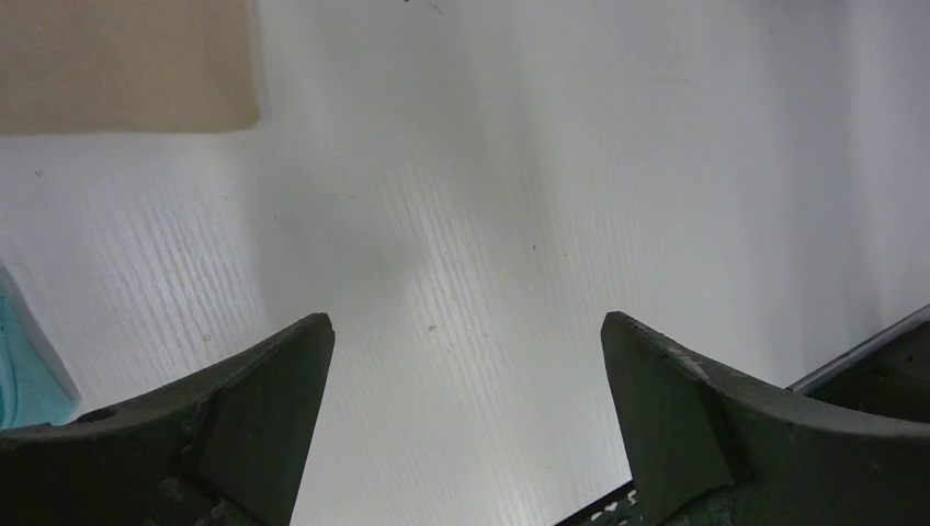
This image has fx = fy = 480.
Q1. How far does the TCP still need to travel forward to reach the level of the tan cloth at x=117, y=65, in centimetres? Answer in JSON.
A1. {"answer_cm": 8.2}

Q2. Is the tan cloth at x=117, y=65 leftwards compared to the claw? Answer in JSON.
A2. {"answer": true}

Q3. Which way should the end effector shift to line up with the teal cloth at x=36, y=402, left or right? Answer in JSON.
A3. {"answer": "left"}

